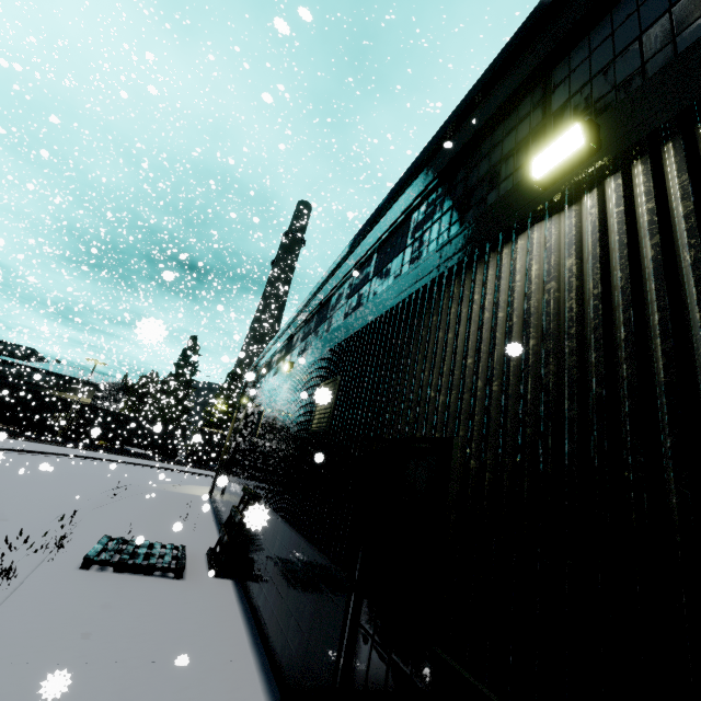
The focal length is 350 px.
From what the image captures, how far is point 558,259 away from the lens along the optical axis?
264 centimetres

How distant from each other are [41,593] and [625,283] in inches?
344

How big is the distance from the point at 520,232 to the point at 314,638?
495 centimetres

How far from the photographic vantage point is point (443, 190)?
5.25 meters

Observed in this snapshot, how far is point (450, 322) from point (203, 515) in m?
15.3

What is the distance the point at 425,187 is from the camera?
5559mm

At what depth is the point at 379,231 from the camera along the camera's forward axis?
7000 mm

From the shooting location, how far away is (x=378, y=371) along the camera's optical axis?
491 cm

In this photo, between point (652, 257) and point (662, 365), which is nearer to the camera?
point (662, 365)

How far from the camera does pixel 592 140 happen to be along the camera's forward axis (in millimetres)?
2578

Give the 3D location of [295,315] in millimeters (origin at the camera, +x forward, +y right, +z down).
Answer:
(12758, -2013, -1256)

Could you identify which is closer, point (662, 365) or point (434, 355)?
point (662, 365)

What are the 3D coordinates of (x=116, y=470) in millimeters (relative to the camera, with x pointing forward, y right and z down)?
(25906, -17284, 8865)

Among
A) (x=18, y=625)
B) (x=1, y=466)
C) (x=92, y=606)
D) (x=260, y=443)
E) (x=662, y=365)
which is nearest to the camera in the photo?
(x=662, y=365)

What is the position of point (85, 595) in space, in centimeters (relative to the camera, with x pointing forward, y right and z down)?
(595, -449, 415)

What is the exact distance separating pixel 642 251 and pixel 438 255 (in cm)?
247

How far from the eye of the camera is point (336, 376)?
6.53m

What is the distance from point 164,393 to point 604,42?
64104mm

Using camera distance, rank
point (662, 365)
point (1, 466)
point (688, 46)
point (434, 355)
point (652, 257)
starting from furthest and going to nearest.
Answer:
point (1, 466) > point (434, 355) > point (688, 46) > point (652, 257) > point (662, 365)

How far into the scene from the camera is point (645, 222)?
2115 millimetres

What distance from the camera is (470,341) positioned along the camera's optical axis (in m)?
3.28

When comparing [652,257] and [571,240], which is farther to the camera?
[571,240]

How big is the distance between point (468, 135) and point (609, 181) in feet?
9.41
